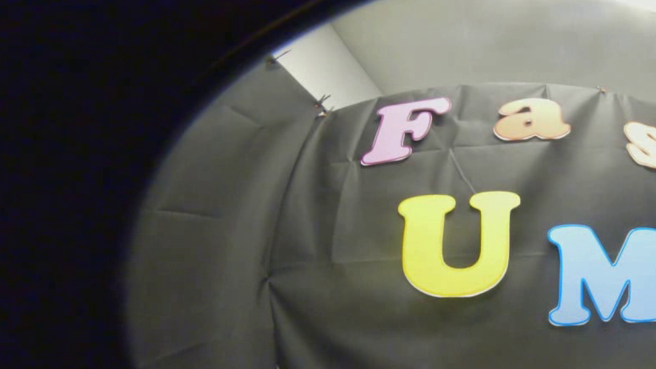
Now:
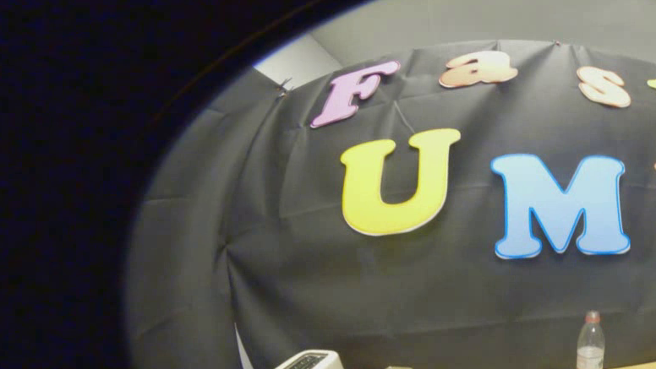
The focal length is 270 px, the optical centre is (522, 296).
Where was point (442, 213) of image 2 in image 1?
[502, 281]
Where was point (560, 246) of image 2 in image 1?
[606, 316]
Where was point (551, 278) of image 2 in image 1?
[597, 343]
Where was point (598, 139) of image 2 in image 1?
[643, 207]
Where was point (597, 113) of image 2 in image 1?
[642, 177]
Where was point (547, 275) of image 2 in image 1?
[593, 340]
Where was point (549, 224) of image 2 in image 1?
[598, 294]
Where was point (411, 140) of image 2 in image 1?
[471, 200]
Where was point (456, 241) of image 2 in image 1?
[516, 307]
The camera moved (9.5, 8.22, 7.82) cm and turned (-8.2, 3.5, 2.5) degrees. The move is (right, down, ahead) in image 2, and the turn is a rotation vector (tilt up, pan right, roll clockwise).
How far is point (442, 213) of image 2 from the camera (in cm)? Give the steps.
Same point in image 1: (502, 281)
Lens distortion: too large to triangulate
Depth by eye ≈ 59.1 cm
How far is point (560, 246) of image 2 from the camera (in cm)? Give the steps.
Same point in image 1: (606, 316)
Lens distortion: too large to triangulate
Depth by eye ≈ 63.5 cm
